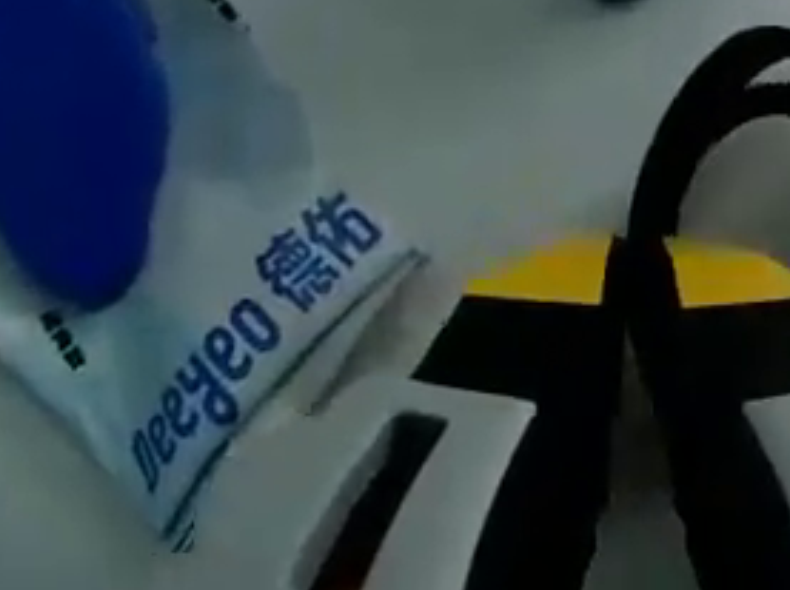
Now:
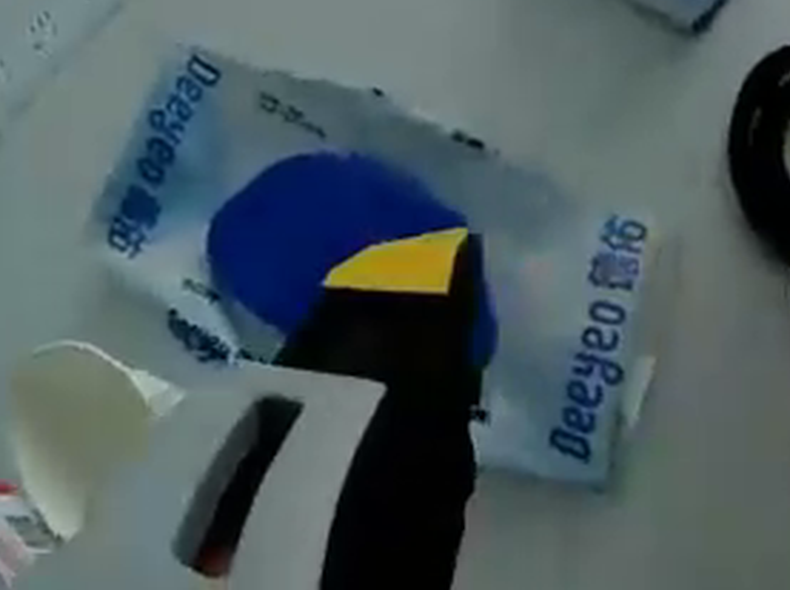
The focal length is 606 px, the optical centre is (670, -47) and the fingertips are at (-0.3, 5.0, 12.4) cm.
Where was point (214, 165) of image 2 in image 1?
out of view
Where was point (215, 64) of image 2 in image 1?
out of view
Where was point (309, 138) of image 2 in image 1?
out of view
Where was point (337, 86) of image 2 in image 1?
out of view
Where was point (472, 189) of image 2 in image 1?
[193, 64]
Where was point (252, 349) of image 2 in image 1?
out of view
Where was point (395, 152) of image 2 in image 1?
out of view
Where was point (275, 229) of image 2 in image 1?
out of view
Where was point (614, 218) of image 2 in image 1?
[341, 197]
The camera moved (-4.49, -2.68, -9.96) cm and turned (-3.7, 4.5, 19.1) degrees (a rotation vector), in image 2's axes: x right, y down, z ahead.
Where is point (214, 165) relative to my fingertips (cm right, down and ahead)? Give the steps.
In image 1: out of view, so can't triangulate
Estimated depth ~ 19.1 cm
Right of the camera ~ -19.3 cm
Down from the camera ~ 9.0 cm
Offset = (right, down, depth) - fingertips = (-19.3, 9.0, 19.1) - (-0.3, 5.0, 12.4) = (-19.0, 4.0, 6.7) cm
Would closing now pinch that exact spot? no
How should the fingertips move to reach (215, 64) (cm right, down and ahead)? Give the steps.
In image 1: out of view, so can't triangulate
Estimated depth ~ 21.4 cm
Right of the camera ~ -20.6 cm
Down from the camera ~ 5.0 cm
Offset = (right, down, depth) - fingertips = (-20.6, 5.0, 21.4) - (-0.3, 5.0, 12.4) = (-20.3, 0.0, 9.0) cm
Would closing now pinch that exact spot? no
